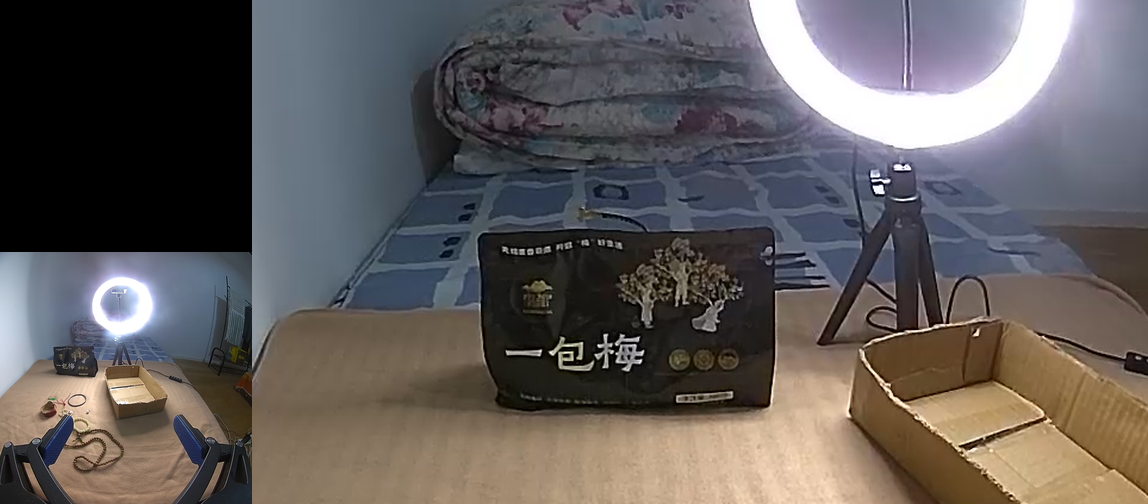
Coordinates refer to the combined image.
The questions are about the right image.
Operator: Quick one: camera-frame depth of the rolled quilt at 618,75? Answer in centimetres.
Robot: 123.5 centimetres
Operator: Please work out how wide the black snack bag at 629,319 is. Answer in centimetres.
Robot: 14.2 centimetres
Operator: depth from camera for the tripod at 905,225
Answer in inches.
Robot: 22.7 inches
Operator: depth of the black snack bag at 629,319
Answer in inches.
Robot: 22.7 inches
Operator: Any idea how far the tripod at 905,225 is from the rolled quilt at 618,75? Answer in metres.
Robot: 0.792 metres
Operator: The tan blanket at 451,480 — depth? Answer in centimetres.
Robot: 51.4 centimetres
